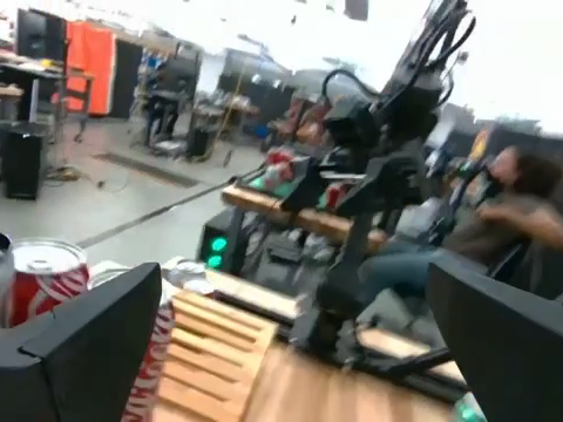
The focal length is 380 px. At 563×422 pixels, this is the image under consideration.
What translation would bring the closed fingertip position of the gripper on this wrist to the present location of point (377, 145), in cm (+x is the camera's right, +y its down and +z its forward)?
(11.1, -9.9, 36.1)

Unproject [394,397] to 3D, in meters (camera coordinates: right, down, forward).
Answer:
(0.199, 0.331, 0.675)

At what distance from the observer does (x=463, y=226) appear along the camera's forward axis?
1.78 metres

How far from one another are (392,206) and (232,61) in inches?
210.12

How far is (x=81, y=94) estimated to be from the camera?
16.600 feet

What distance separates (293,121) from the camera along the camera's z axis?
5500mm

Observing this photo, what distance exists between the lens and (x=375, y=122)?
45.9 cm

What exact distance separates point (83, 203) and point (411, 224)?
2.69 metres

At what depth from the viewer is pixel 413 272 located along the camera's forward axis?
1.90 meters

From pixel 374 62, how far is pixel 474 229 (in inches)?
156.95

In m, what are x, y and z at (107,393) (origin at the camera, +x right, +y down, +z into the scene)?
(-0.036, 0.038, 0.076)

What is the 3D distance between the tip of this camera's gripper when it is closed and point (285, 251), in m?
2.62

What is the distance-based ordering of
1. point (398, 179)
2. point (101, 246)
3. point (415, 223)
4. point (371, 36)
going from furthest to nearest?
point (371, 36)
point (101, 246)
point (415, 223)
point (398, 179)

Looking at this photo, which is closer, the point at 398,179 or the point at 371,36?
the point at 398,179

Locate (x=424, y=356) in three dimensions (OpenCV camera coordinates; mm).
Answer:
(259, 267, 702)

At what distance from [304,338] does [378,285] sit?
4.466 ft

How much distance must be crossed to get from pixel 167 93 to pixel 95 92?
3.193 feet

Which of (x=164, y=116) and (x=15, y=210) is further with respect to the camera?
(x=164, y=116)

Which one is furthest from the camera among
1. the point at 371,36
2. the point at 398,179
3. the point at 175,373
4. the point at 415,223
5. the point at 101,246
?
the point at 371,36

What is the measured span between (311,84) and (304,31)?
2.307ft

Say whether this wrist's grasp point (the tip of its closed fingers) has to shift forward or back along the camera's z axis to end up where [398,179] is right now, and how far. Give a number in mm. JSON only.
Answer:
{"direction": "forward", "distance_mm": 313}

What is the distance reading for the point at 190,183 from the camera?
465.6cm

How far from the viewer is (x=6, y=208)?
2.75m

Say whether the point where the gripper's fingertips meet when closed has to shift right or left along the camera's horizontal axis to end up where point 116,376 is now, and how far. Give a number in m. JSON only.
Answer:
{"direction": "left", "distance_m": 0.040}

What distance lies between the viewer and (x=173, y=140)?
5.47 metres

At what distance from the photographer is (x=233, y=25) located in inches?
202.40

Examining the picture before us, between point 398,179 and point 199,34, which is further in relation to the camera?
point 199,34
